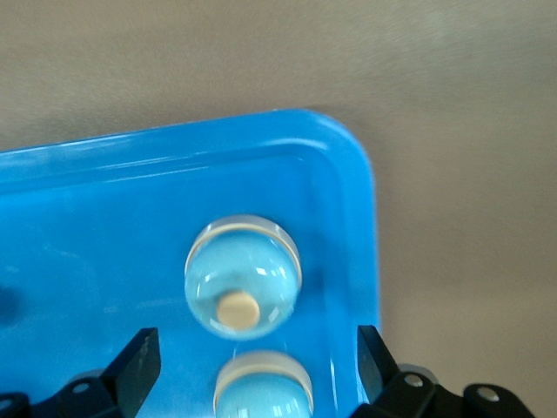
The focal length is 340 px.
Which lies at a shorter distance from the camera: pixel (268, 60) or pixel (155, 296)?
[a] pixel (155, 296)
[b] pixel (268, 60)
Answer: b
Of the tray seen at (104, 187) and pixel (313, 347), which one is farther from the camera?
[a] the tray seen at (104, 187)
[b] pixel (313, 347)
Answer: b
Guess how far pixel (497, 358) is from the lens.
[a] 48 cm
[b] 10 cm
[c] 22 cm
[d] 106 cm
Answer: c
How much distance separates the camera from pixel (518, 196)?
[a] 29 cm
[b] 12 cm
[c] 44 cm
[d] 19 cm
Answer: d
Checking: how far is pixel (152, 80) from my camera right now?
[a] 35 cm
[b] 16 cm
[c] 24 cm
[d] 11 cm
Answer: b
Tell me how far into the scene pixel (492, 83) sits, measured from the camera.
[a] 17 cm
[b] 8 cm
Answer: a
